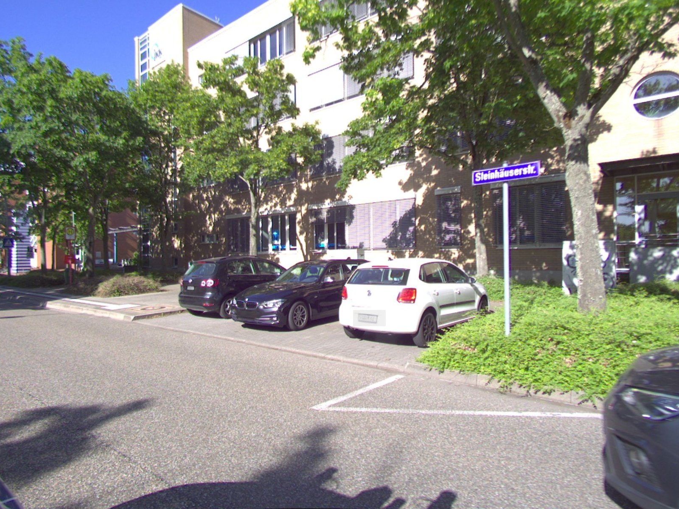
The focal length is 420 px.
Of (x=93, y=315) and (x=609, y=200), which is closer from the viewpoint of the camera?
(x=93, y=315)

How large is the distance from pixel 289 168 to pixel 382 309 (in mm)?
10200

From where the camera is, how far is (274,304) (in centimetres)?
863

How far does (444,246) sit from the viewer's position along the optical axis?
18730mm

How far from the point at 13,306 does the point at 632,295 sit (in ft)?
65.0

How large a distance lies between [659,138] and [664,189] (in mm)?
1624

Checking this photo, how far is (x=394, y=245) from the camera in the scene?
66.4 feet

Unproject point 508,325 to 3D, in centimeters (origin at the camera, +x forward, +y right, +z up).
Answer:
(607, 234, -97)

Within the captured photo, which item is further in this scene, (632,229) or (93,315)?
(632,229)

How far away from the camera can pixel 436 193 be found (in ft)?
61.8

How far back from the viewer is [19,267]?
54.4m

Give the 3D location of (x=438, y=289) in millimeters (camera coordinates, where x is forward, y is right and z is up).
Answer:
(7405, 1684, -585)

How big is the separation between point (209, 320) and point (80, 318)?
4.55 meters

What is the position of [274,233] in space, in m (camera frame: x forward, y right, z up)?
(25.63, -3.96, 1.24)

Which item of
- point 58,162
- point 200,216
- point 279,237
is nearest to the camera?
point 58,162

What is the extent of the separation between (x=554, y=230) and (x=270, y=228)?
1555 cm

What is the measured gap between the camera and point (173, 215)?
85.1 feet

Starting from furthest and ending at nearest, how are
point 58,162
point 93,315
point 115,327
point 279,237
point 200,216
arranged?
point 200,216, point 279,237, point 58,162, point 93,315, point 115,327

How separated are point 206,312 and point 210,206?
2014 centimetres

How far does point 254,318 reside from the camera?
873cm

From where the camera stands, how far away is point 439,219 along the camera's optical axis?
1890 cm

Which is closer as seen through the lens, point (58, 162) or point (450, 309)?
point (450, 309)

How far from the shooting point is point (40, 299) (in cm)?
1686
